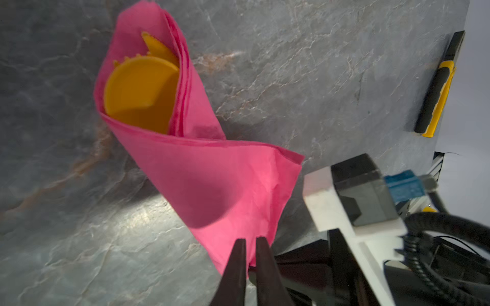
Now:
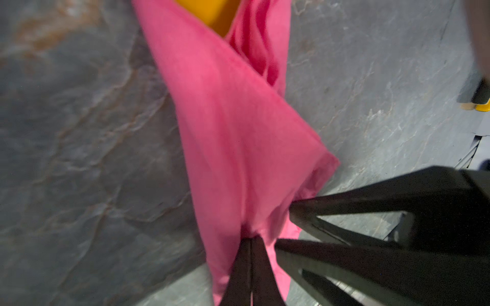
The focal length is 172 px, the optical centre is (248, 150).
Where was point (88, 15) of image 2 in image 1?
[104, 153]
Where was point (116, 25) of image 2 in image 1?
[117, 154]
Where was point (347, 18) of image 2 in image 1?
[265, 112]
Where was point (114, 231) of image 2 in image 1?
[115, 259]
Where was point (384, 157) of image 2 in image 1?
hidden
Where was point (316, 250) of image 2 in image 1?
moved
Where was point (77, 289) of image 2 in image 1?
[92, 296]
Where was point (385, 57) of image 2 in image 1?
[305, 124]
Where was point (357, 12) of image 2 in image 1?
[272, 106]
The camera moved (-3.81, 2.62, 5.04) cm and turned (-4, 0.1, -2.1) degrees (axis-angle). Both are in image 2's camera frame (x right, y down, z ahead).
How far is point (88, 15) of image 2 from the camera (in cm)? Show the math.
Match in image 1: (104, 153)
Lens distortion: small, but non-square pixels can throw off triangulation
Depth by eye: about 4.7 cm
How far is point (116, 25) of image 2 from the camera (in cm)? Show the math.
Match in image 1: (117, 154)
Lens distortion: small, but non-square pixels can throw off triangulation
Depth by eye: about 5.0 cm
